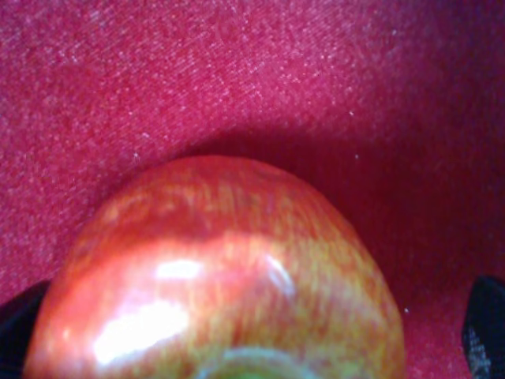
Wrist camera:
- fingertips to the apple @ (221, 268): 5.3cm
